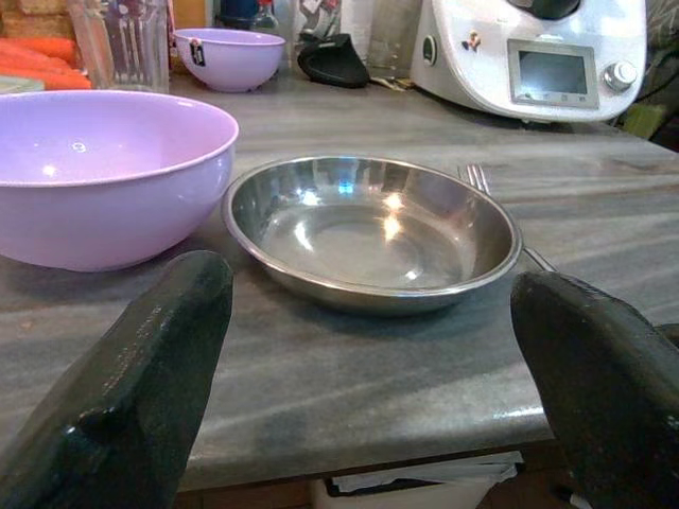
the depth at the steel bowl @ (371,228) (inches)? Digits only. 10.5
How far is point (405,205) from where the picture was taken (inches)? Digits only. 11.1
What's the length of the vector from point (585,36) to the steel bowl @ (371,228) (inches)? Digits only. 19.0
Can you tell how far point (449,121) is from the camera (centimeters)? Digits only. 53.3
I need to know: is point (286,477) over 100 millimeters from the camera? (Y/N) Y
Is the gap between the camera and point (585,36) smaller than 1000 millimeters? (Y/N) Y
